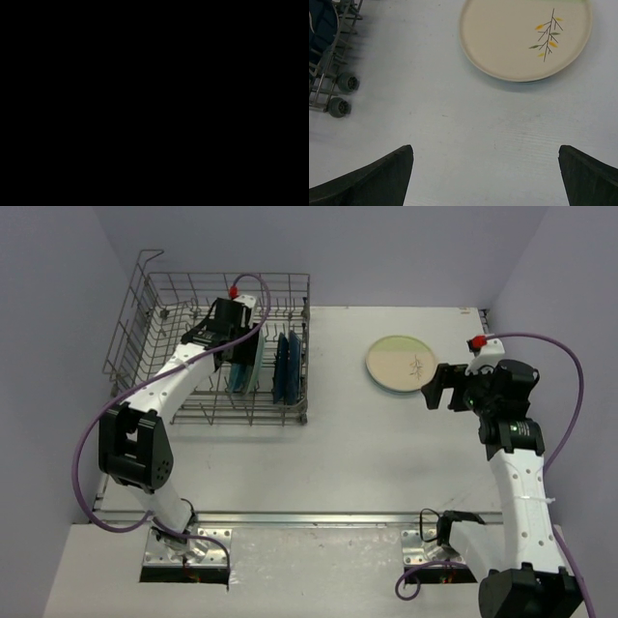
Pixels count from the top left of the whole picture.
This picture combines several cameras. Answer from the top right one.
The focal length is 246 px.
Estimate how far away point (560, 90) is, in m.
0.382
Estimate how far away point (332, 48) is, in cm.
37.9
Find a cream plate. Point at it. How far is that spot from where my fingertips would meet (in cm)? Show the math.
Where the fingertips would meet: pixel (484, 152), depth ≈ 14.9 cm
Cream plate: pixel (525, 22), depth ≈ 40.5 cm
Forward = object depth - fingertip depth = 40.5 - 14.9 = 25.6 cm
Right of the fingertips ≈ 6.5 cm
Down from the fingertips ≈ -17.5 cm
Distance = sqrt(forward^2 + right^2 + down^2) = sqrt(25.6^2 + 6.5^2 + (-17.5)^2) = 31.7 cm
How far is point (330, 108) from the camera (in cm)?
40.3
